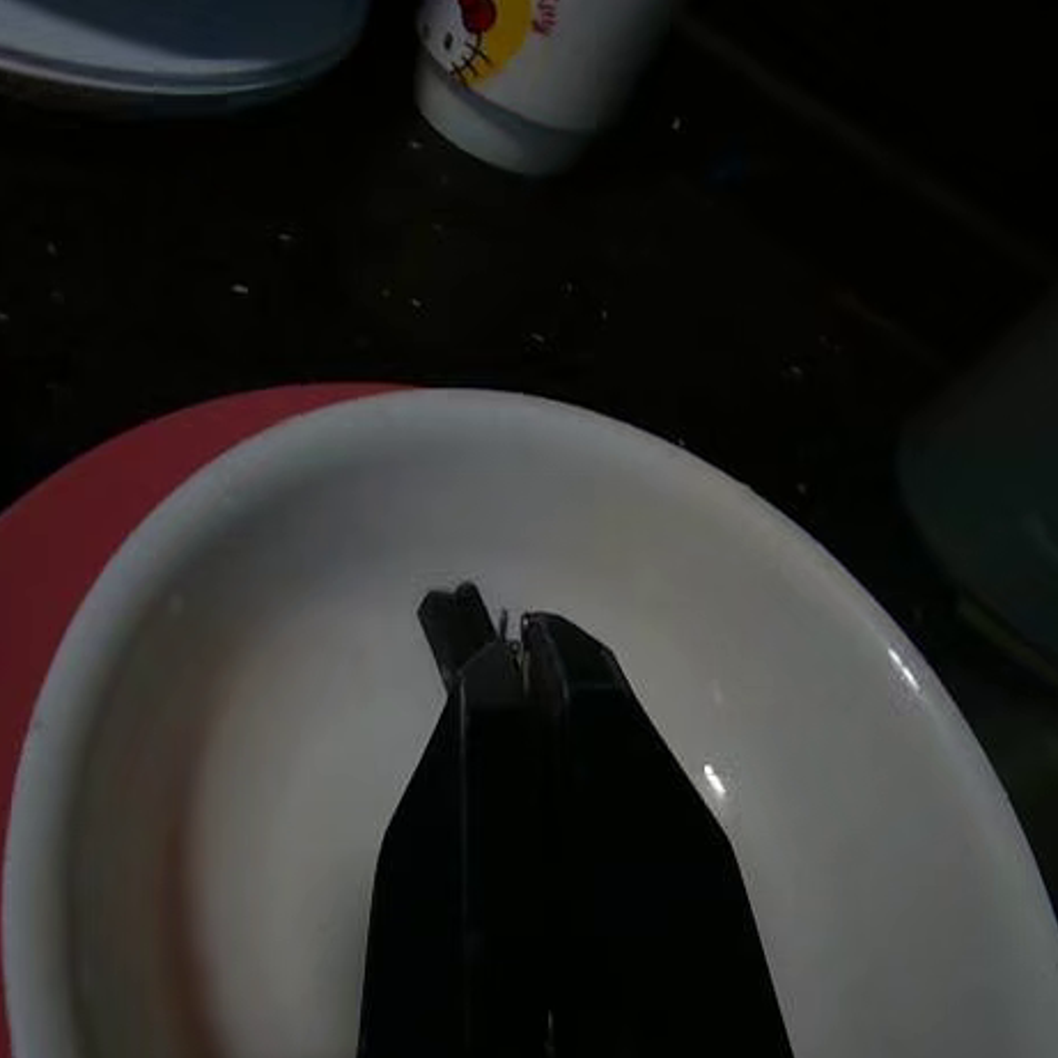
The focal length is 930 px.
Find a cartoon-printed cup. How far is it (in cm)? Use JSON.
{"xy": [526, 63], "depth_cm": 26.8}
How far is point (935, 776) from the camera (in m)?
0.155
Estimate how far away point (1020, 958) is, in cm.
13.9
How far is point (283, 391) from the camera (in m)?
0.201
